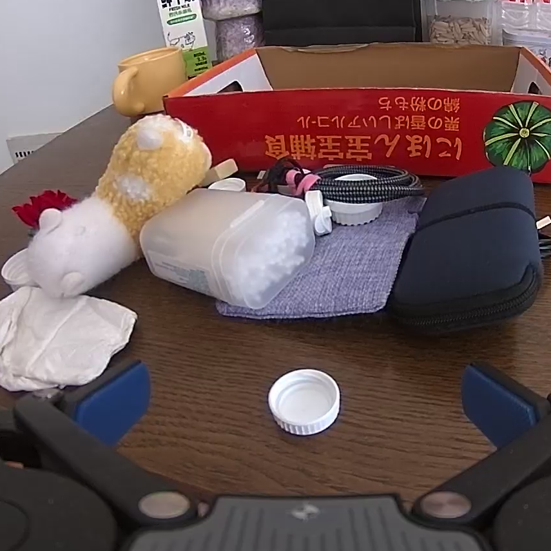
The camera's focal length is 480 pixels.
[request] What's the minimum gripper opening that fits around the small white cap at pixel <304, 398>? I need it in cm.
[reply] 3.0 cm
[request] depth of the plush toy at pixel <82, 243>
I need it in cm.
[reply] 25.7 cm
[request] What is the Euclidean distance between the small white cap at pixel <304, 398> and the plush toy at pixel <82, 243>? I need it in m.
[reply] 0.157 m
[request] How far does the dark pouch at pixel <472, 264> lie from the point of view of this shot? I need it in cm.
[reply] 20.8 cm
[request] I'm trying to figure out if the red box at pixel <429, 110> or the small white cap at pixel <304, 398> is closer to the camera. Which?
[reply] the small white cap
